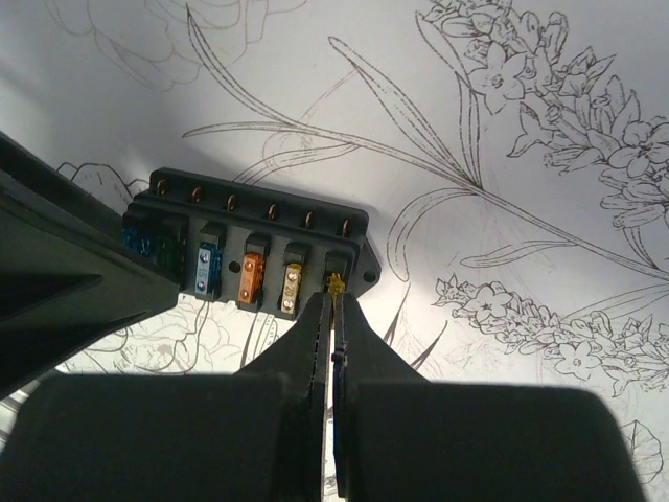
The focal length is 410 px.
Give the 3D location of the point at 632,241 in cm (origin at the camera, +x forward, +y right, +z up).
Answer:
(16.6, 12.1, 0.5)

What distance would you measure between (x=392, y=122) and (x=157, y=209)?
98mm

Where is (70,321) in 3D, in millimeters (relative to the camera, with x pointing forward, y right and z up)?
(128, -84, -21)

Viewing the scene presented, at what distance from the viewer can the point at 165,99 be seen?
16.8 cm

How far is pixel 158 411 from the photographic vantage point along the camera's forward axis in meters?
0.032

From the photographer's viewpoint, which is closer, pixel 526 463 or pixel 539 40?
pixel 526 463

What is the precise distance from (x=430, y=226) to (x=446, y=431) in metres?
0.148

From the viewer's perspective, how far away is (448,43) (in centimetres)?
14.9

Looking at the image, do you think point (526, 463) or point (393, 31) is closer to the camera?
point (526, 463)

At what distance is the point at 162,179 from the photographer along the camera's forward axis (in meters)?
0.171

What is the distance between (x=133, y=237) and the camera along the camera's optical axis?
0.158m

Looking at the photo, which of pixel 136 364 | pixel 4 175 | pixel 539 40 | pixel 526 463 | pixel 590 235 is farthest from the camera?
pixel 136 364

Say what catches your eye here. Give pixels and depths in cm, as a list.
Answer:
- small yellow fuse (336,281): 16.0 cm

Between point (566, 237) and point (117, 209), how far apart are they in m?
0.198

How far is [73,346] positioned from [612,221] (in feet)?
0.664

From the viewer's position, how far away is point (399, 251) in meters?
0.180

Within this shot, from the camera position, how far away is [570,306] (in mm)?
180

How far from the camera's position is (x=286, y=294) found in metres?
0.161
